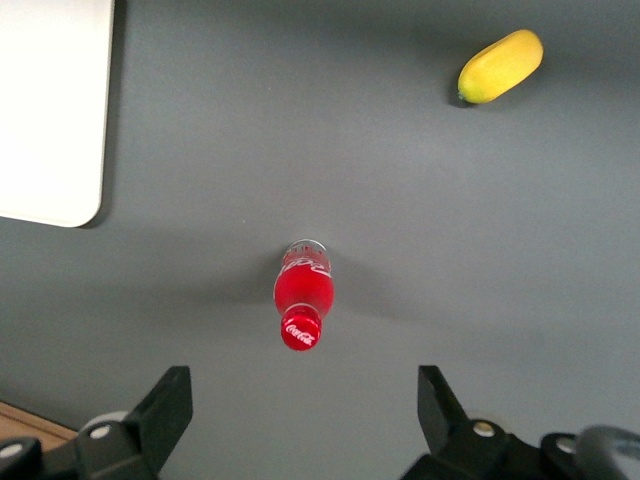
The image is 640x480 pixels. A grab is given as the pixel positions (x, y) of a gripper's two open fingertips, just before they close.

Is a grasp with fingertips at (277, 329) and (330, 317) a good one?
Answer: Yes

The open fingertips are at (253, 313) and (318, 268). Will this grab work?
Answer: No

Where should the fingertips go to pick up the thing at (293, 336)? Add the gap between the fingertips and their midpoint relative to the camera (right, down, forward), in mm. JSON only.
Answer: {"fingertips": [[267, 314], [335, 315]], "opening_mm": 50, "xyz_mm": [-17, 55, 282]}

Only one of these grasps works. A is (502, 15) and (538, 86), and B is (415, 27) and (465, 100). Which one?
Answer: A

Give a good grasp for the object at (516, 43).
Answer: [[477, 41], [508, 98]]

